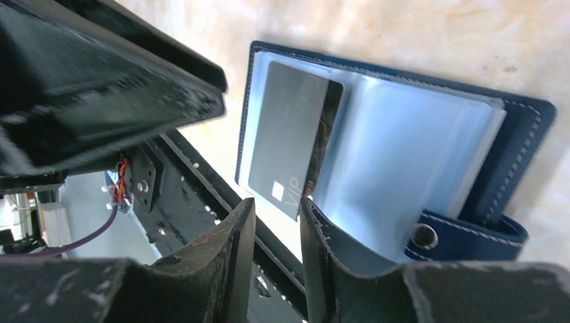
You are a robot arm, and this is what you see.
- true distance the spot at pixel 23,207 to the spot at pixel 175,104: 125 centimeters
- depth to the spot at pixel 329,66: 15 centimeters
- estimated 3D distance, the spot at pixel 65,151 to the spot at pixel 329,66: 13 centimeters
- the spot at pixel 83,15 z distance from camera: 12 centimeters
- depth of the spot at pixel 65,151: 12 centimeters
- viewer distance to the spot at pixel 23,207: 101 centimeters
